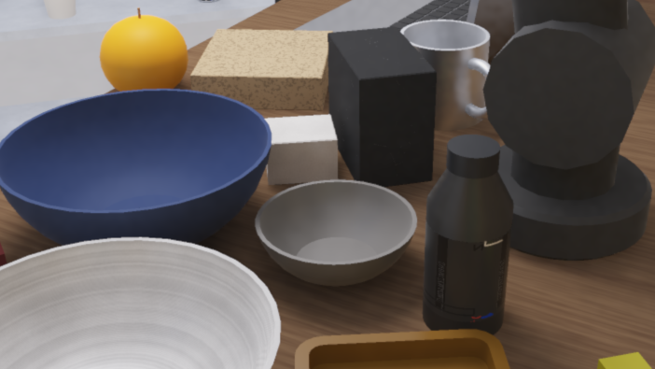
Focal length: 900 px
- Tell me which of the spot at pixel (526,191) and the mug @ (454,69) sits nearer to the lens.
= spot at pixel (526,191)
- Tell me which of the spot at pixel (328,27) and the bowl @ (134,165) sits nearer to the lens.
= bowl @ (134,165)
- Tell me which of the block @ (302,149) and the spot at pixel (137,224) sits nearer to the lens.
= spot at pixel (137,224)
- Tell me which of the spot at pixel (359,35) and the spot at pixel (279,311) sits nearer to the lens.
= spot at pixel (279,311)
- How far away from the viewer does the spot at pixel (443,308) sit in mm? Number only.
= 541
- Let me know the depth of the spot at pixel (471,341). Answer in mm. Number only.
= 525
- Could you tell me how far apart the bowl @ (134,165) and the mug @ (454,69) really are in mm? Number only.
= 280
